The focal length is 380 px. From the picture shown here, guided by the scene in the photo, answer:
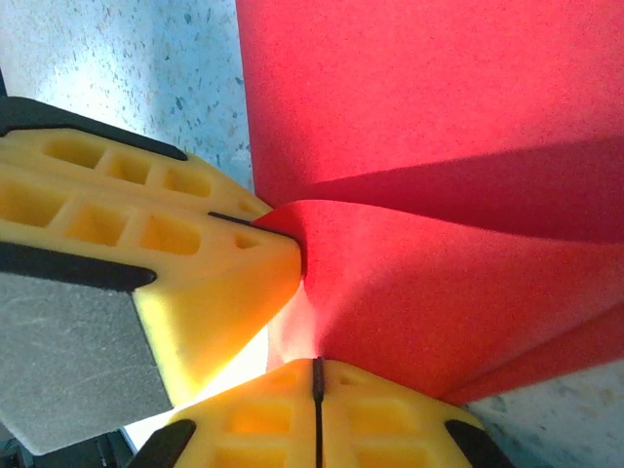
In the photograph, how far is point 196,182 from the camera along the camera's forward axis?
9.1 centimetres

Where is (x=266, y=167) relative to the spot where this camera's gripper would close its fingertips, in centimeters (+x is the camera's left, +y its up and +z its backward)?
(1.3, 5.2, -0.2)

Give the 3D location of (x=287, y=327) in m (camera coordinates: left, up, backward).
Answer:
(0.007, -0.023, -0.100)

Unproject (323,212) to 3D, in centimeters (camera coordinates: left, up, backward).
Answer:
(-0.2, 0.5, -8.0)

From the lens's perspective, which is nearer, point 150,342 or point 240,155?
point 150,342

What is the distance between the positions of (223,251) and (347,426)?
1.48 inches

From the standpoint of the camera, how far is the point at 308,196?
0.086 meters

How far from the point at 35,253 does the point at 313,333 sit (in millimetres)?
59

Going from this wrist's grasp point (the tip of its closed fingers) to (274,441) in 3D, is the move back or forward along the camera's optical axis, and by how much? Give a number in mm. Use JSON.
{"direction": "back", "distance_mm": 36}

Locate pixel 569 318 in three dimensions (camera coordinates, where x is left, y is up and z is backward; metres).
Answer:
(-0.035, -0.011, -0.051)

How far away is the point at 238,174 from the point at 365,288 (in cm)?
5.3

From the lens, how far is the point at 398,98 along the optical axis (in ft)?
0.211

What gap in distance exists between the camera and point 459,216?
0.060m

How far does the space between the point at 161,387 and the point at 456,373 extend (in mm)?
54

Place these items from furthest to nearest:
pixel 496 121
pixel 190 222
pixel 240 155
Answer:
pixel 240 155, pixel 190 222, pixel 496 121

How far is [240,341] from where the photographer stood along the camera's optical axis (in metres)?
0.080

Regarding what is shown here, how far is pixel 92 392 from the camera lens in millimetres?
68

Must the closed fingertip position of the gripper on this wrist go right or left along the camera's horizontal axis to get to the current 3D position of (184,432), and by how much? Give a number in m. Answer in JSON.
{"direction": "left", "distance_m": 0.021}

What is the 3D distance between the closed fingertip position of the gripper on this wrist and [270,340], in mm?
23

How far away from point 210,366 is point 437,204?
5.2 cm

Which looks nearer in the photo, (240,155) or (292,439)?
(292,439)

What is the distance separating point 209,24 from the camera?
0.104 m

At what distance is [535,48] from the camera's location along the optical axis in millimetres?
48

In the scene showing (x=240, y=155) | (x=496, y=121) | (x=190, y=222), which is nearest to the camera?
(x=496, y=121)

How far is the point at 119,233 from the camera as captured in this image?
0.233 feet

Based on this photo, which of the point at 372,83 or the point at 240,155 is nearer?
the point at 372,83

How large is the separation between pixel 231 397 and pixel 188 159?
56mm
